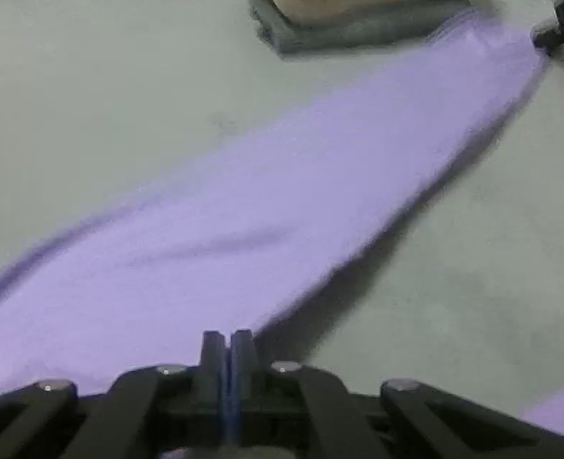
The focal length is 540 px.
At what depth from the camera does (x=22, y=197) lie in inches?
12.16

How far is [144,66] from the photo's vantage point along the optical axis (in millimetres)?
460

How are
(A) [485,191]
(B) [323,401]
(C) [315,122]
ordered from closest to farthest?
(B) [323,401], (A) [485,191], (C) [315,122]

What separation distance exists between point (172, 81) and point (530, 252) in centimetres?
31.1

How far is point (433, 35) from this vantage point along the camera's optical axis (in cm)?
44.6

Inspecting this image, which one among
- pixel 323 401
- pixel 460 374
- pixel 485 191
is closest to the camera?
pixel 323 401

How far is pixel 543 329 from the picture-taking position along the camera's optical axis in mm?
194

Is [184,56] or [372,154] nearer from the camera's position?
[372,154]

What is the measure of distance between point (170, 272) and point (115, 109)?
203mm

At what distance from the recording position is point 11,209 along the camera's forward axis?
0.298 metres

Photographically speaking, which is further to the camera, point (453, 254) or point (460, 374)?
point (453, 254)

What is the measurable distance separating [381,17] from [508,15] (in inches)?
5.93

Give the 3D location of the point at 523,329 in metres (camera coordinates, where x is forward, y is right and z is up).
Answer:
(0.196, 0.096, -0.040)

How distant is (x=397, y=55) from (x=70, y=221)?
28.7 centimetres

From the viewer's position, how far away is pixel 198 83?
1.347ft

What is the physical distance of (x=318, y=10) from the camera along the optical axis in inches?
16.52

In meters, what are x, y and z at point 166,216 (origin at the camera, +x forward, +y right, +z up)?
(0.275, -0.060, 0.007)

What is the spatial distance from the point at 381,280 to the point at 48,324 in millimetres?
147

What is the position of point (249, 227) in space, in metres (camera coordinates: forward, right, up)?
(0.261, -0.016, 0.001)

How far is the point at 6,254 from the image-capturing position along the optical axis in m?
0.265

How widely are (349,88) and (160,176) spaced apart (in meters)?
0.154

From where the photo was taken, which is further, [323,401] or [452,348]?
[452,348]

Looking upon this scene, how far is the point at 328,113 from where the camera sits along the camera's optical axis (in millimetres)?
348
